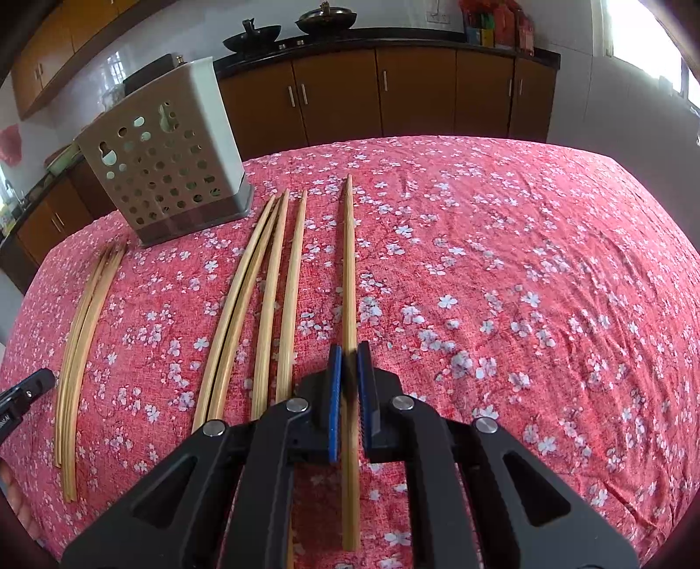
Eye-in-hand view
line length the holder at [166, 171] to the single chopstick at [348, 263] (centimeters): 17
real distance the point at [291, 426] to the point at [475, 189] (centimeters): 24
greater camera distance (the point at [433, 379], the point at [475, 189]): point at [475, 189]
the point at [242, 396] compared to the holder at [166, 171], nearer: point at [242, 396]
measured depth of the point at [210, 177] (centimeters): 19
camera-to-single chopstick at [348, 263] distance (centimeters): 17
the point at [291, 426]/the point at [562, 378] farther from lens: point at [562, 378]
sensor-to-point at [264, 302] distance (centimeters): 15
